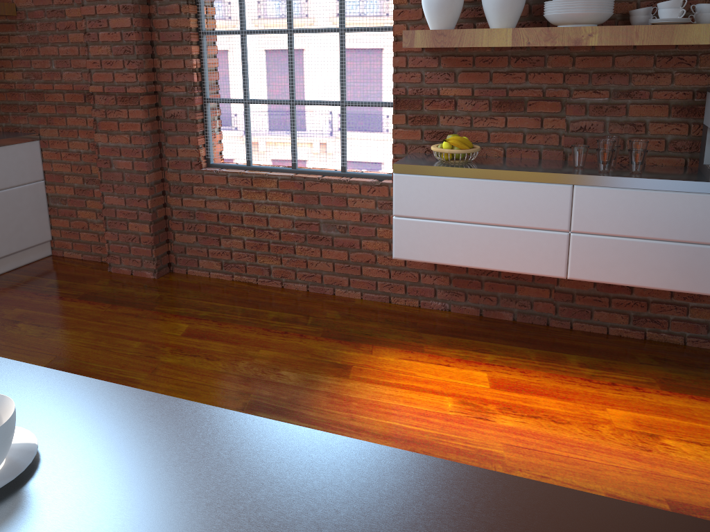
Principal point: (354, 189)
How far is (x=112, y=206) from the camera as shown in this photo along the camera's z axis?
152 inches

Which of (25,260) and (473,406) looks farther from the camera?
(25,260)

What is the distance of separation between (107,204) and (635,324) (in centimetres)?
312

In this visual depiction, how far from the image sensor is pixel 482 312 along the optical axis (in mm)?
3264

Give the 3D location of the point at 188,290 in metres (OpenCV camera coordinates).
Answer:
(-1.00, 0.61, 3.65)

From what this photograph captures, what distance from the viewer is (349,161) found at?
23.3ft

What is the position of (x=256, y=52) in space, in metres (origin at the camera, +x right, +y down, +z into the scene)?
(-1.14, -1.57, 7.03)

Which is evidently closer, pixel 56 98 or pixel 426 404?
pixel 426 404

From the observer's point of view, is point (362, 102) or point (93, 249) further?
point (93, 249)

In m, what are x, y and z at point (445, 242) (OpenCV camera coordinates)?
(0.43, 0.25, 2.88)

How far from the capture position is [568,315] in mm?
3089

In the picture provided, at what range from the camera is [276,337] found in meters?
3.04

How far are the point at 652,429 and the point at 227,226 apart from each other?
8.16 ft

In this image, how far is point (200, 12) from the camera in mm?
3570

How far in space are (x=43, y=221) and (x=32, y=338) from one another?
4.49 ft

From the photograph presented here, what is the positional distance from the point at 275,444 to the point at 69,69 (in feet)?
12.3

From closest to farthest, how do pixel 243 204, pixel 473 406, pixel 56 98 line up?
pixel 473 406
pixel 243 204
pixel 56 98

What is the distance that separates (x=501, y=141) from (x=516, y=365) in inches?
42.0

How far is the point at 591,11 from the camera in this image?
8.08ft

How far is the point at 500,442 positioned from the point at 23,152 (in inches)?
136

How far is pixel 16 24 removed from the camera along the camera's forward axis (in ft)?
13.1

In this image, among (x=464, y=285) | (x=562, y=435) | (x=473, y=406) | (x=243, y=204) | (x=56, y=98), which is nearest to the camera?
(x=562, y=435)

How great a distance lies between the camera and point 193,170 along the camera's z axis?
374 centimetres
